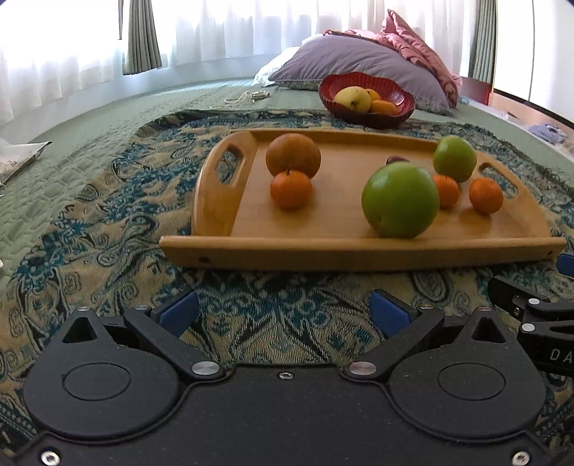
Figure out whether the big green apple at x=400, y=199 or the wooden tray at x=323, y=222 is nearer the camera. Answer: The big green apple.
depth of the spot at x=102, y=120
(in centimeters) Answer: 73.1 centimeters.
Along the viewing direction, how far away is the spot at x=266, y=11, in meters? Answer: 1.182 meters.
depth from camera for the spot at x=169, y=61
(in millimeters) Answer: 1345 millimeters.
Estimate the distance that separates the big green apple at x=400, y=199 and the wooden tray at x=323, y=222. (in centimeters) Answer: 6.8 centimeters.
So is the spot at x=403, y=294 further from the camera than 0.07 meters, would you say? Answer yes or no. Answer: Yes.
